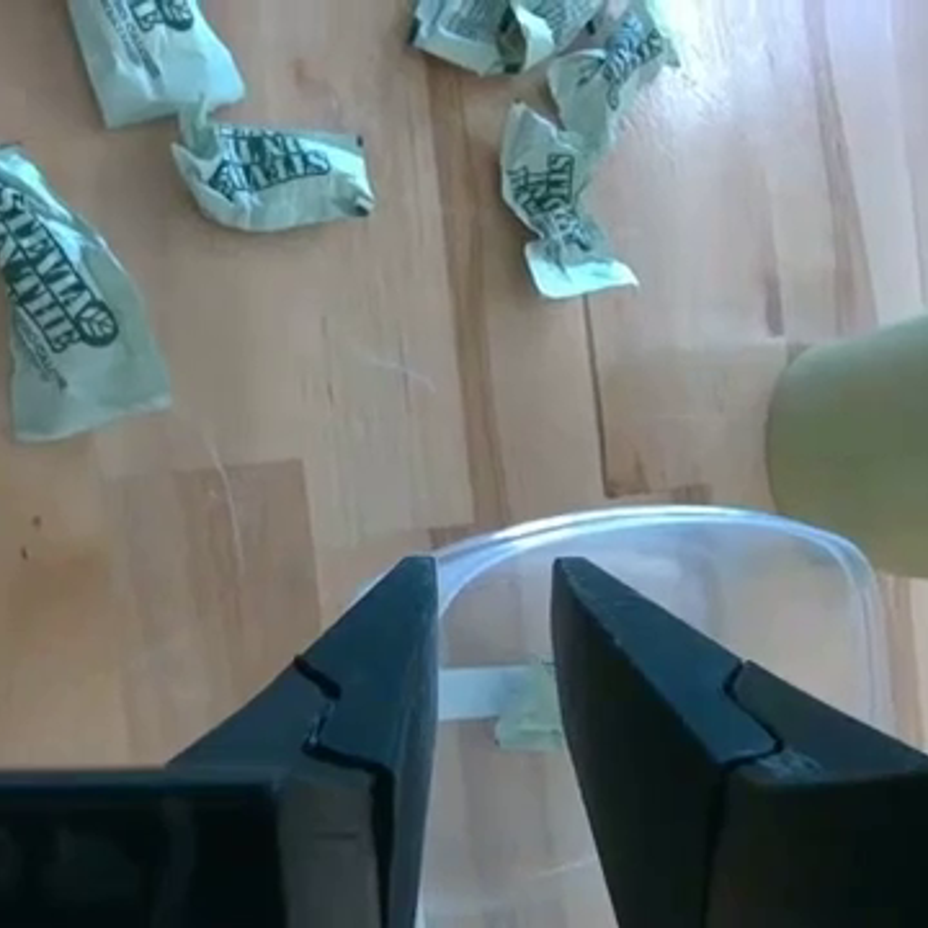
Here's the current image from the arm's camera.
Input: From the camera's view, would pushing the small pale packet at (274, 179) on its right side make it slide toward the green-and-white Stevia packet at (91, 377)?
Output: yes
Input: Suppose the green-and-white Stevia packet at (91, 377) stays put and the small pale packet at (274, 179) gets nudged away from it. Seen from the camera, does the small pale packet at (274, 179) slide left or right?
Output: right
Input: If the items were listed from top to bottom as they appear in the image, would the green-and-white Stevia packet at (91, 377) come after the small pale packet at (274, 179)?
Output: yes
